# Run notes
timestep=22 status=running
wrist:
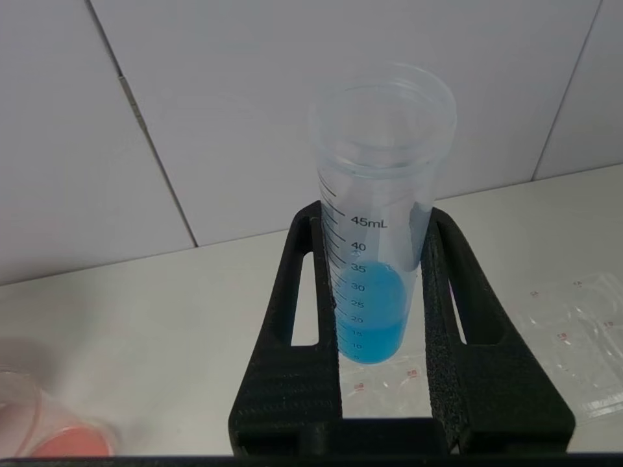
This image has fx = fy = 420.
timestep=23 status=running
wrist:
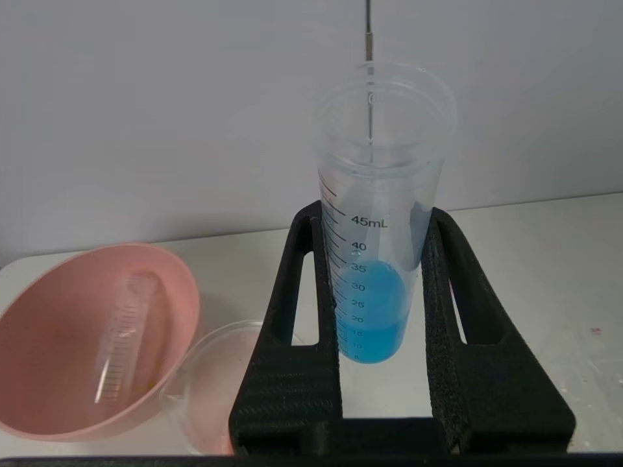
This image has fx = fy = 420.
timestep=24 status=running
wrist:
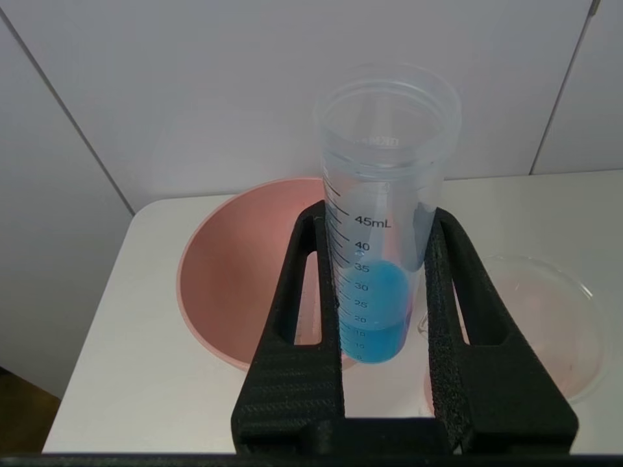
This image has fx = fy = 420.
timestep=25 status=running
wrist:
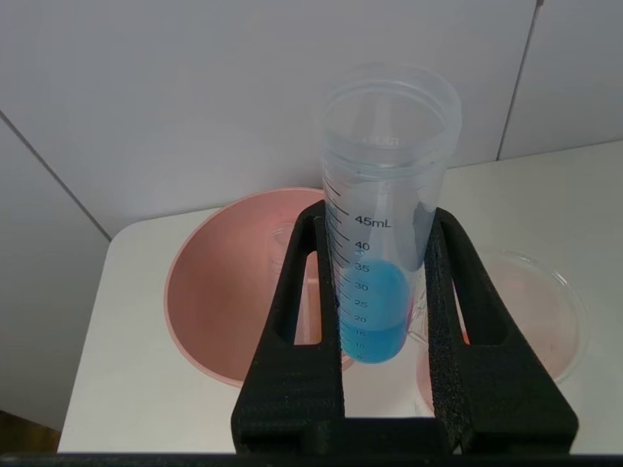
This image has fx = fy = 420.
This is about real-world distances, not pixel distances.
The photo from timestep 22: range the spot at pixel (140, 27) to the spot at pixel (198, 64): 4.4 cm
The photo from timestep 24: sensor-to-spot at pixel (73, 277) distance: 54.4 cm
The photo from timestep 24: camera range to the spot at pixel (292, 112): 34.5 cm
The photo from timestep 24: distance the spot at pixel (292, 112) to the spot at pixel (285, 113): 0.6 cm
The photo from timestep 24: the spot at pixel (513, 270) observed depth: 32.9 cm
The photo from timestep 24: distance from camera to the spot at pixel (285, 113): 34.7 cm
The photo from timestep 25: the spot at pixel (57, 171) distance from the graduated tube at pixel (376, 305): 34.3 cm
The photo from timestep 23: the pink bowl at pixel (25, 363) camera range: 32.2 cm
